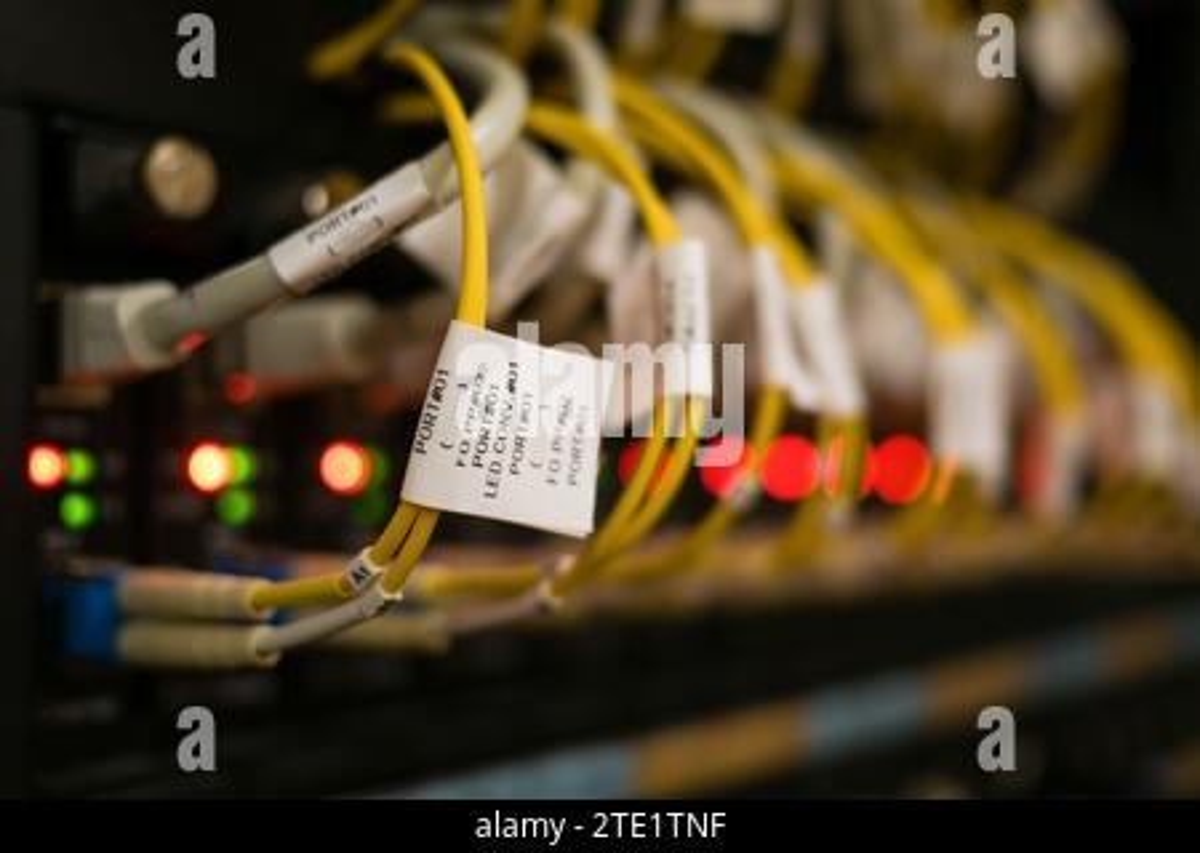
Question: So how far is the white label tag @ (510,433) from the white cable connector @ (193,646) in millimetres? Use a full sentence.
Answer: A string stretched from the white label tag @ (510,433) to the white cable connector @ (193,646) would measure 75 millimeters.

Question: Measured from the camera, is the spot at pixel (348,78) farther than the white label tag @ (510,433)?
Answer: yes

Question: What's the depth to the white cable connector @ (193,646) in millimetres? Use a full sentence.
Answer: From where the picture was taken, the white cable connector @ (193,646) is about 343 millimeters away.

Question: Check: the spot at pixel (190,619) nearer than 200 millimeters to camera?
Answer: no

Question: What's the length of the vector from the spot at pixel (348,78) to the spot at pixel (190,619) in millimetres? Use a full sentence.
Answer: The spot at pixel (190,619) lies at a distance from the spot at pixel (348,78) of about 103 millimeters.

